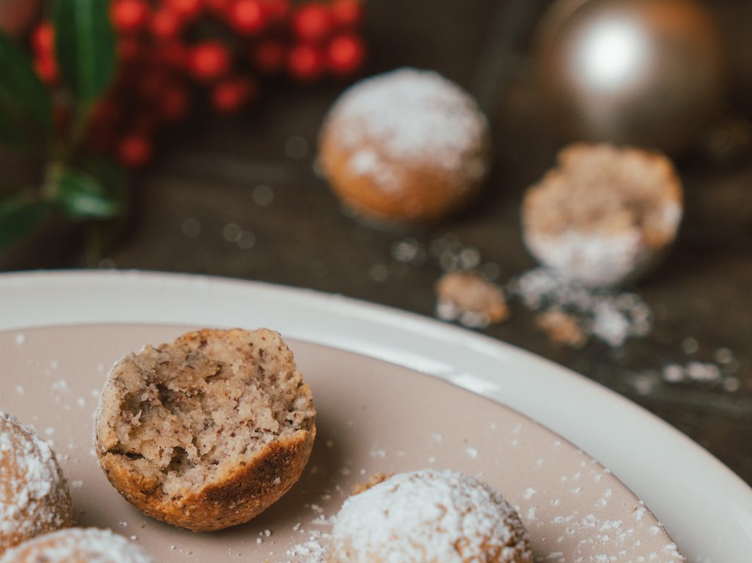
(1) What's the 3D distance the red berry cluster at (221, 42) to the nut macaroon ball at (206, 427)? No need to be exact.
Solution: 185 millimeters
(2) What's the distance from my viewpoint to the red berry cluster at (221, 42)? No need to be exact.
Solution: 585 millimeters
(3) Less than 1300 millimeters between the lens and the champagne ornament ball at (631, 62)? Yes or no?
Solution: yes
